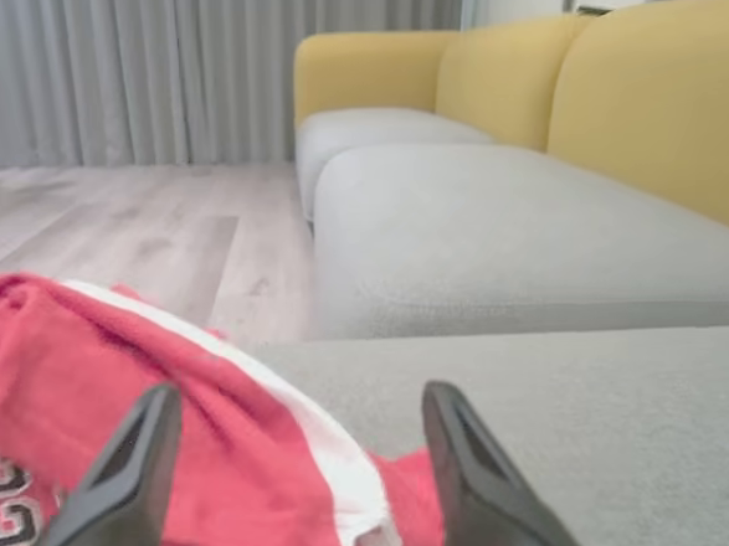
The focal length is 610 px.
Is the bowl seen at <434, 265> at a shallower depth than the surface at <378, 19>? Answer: The camera can't see the bowl from here.
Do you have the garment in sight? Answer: Yes.
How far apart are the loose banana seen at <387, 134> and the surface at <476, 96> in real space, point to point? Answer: There isn't a loose banana in this view.
